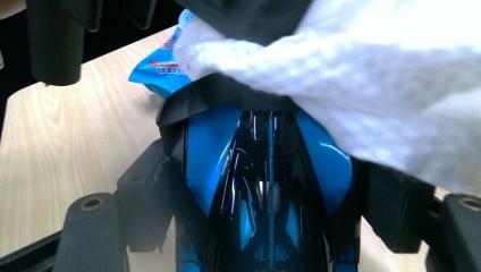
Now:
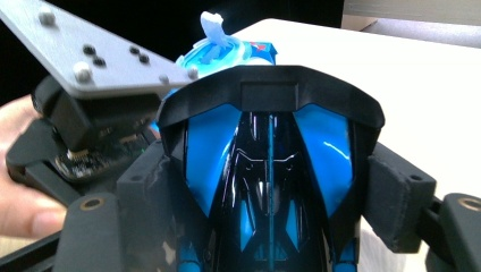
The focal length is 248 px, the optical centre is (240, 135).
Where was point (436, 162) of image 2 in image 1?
hidden
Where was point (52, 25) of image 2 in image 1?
out of view
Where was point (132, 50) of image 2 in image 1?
out of view
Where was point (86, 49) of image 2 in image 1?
out of view
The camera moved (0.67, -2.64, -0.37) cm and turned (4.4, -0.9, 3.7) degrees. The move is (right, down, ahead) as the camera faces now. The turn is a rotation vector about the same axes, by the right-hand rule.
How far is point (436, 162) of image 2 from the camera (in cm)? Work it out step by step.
In image 1: hidden, so can't triangulate
Depth ≈ 21.8 cm
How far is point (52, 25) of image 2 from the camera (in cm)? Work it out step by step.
In image 1: out of view, so can't triangulate
Depth ≈ 9.9 cm
